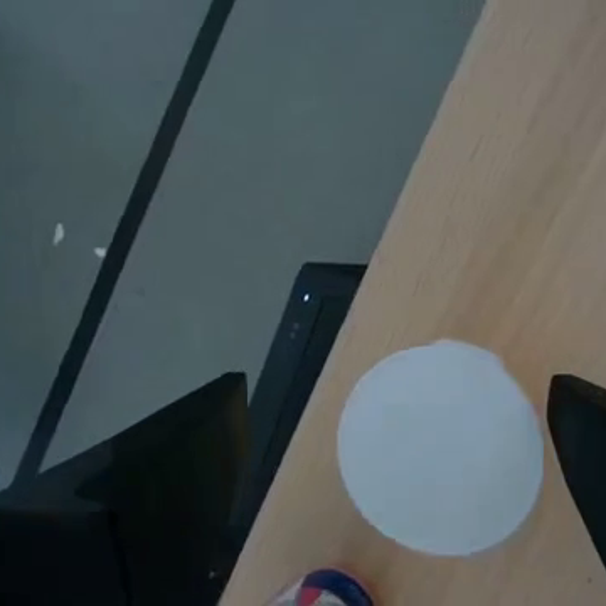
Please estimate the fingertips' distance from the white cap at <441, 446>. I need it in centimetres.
From the end effector fingertips to the white cap at <441, 446> it is 1.3 centimetres.
